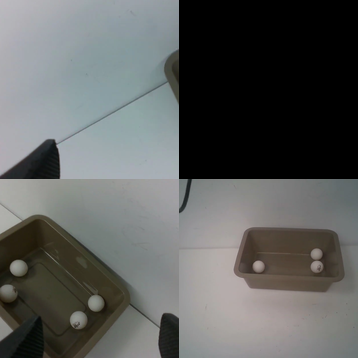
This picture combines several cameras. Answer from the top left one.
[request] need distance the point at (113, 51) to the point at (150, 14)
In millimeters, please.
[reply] Looks like 80 mm.
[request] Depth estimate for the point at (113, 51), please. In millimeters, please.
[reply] It's 409 mm away.
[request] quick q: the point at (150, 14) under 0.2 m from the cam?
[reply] No
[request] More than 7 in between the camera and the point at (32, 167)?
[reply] No
